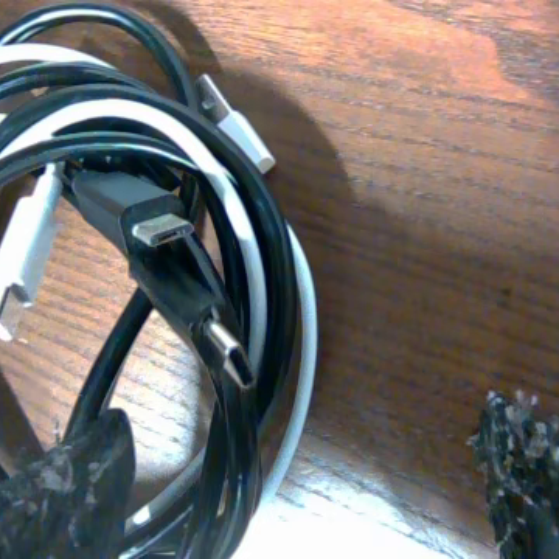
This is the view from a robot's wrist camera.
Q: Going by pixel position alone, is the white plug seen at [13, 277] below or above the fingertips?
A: above
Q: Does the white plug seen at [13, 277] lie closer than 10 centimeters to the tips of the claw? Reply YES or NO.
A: YES
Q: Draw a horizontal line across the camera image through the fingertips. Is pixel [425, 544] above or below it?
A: below
